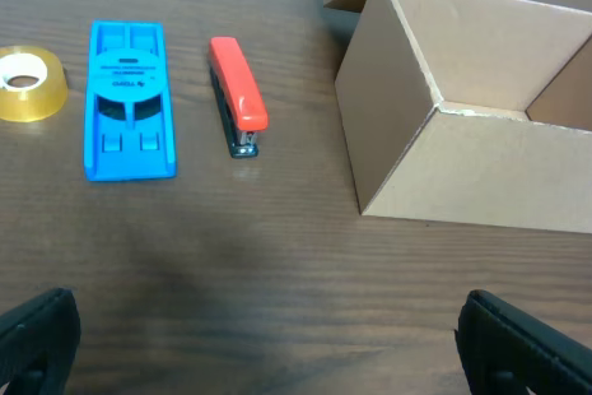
If this shot were printed on clear film and looked at from the back, would the yellow tape roll appear on the right or left of the blue magnetic whiteboard duster?

right

Picture this frame reflected across its horizontal center line. On which side of the blue magnetic whiteboard duster, left or right, does the yellow tape roll land?

left

